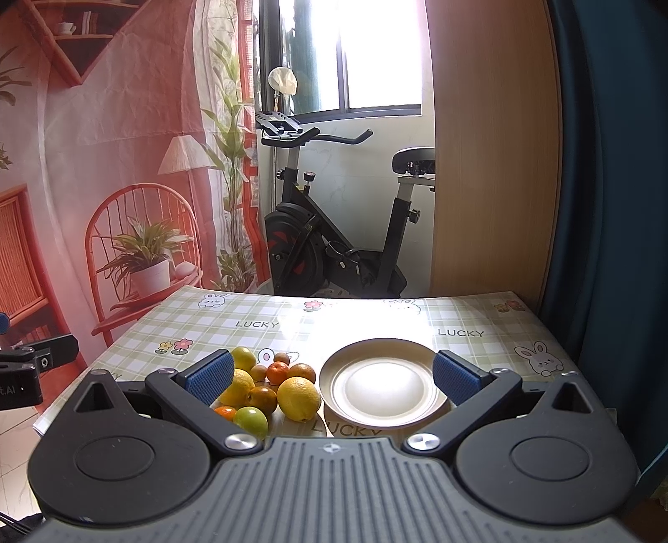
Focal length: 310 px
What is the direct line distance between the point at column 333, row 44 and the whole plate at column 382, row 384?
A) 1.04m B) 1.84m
B
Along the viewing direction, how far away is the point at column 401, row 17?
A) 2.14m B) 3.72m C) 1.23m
C
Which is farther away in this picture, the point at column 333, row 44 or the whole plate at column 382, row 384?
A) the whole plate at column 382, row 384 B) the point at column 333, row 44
B
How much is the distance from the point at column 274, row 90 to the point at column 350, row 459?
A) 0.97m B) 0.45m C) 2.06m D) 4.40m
C
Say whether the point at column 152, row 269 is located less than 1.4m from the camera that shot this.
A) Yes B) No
A
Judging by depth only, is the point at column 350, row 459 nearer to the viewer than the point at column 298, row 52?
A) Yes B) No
A
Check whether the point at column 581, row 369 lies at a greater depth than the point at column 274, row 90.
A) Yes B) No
B
